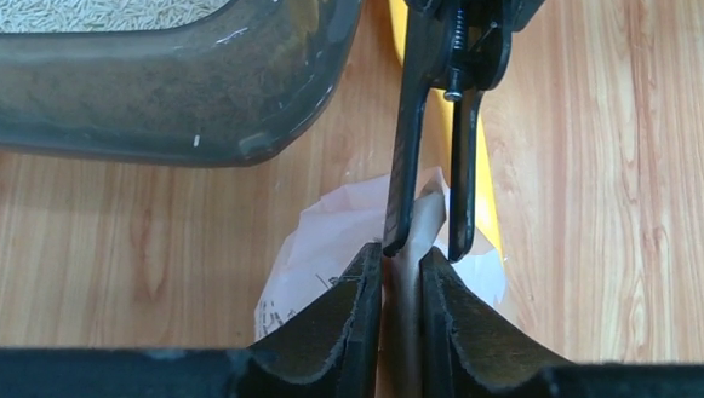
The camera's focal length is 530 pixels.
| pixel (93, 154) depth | 0.235 m |
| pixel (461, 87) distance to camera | 0.115 m |
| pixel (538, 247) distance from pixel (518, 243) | 0.013 m |
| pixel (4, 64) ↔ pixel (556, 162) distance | 0.283 m |
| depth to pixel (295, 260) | 0.167 m |
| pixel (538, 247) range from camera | 0.310 m |
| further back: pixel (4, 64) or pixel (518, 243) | pixel (518, 243) |
